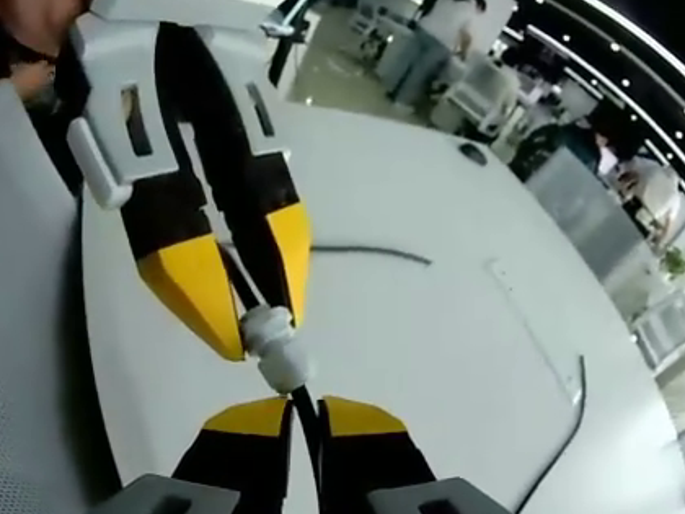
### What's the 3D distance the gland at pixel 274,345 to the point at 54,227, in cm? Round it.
28 centimetres

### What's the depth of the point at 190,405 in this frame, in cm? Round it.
23 centimetres

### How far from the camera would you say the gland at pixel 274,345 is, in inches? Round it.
4 inches

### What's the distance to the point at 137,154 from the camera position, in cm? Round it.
9 centimetres

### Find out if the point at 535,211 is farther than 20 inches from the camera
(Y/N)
Y

